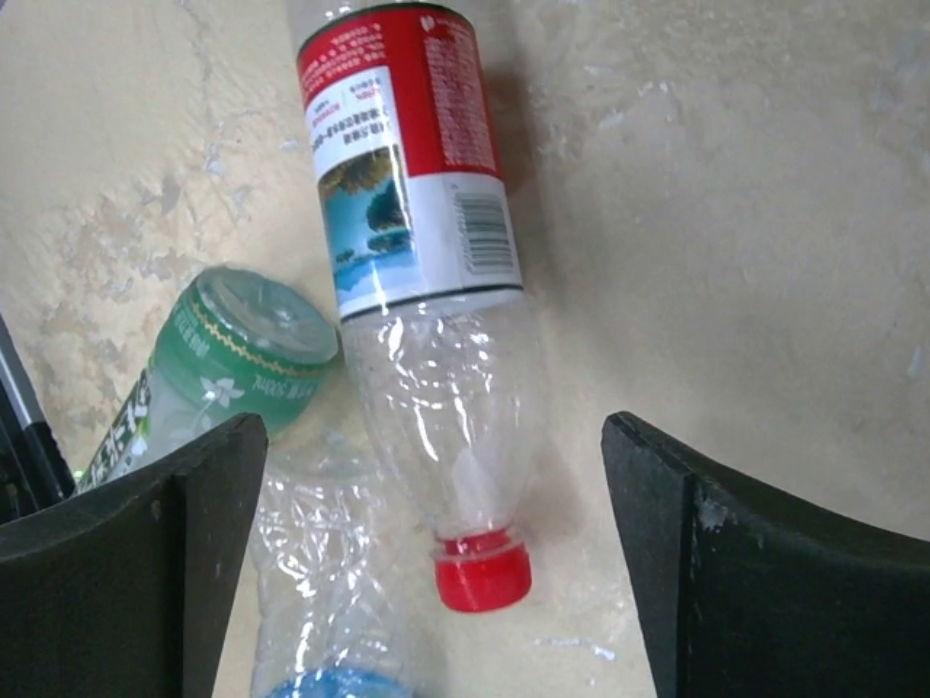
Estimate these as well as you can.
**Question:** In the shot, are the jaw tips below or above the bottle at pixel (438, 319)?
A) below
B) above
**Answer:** A)

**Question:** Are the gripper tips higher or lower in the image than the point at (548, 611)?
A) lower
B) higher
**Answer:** B)

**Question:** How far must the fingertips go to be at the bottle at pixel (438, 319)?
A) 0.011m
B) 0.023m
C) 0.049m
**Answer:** C)

